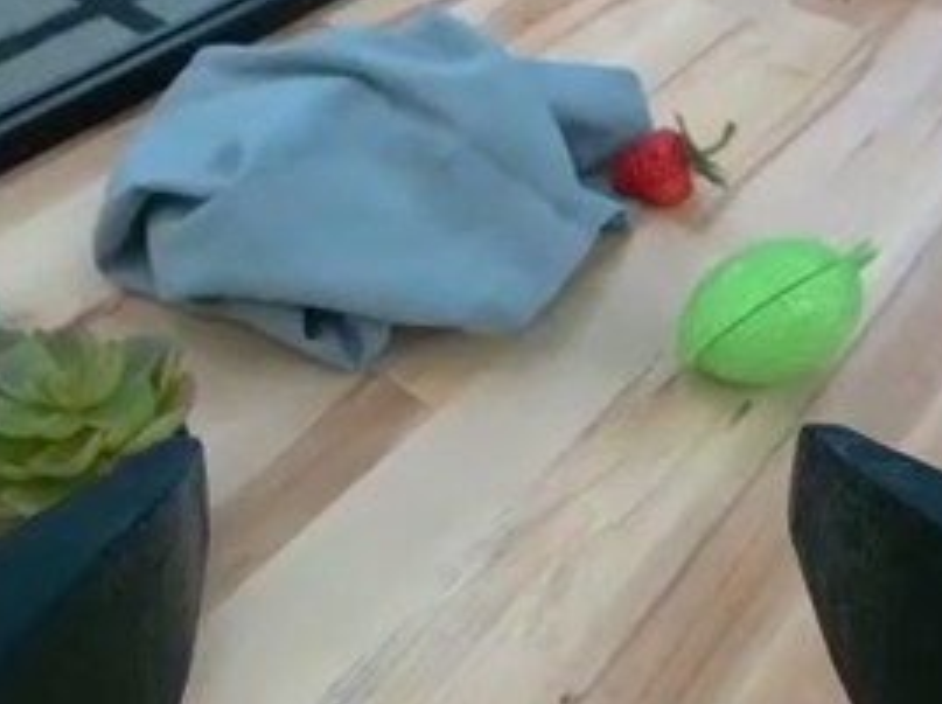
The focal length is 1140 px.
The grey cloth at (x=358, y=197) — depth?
16.2 inches

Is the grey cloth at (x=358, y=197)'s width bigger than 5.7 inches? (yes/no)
yes

